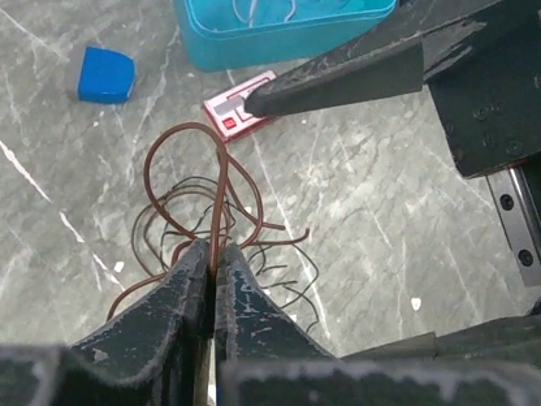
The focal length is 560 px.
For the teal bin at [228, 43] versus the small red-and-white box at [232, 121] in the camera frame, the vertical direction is up.
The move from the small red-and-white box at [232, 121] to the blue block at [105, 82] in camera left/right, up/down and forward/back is 10.3 cm to the left, 3.1 cm up and 1.2 cm back.
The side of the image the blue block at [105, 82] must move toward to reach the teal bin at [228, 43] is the right.
